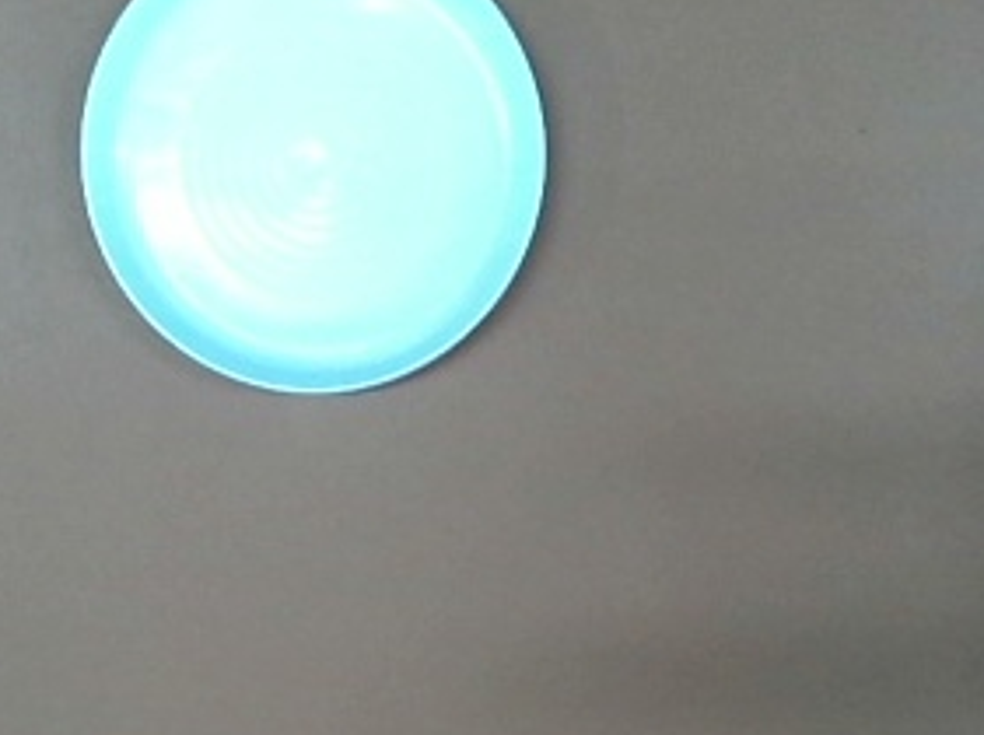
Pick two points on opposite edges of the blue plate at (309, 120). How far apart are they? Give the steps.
Physical size ≈ 18.6 cm
Opposite edges: (82, 152), (544, 152)
Size in pixels = 544 - 82 = 462 px
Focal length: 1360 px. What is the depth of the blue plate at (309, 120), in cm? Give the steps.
Distance = focal length · physical size / size in pixels = 1360 · 18.6 / 462 = 54.8 cm
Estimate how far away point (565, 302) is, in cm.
56.5
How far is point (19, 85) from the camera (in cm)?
55.3
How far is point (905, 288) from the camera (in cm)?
56.1
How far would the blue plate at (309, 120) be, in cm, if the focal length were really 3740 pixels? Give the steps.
Distance = focal length · physical size / size in pixels = 3740 · 18.6 / 462 = 150.6 cm
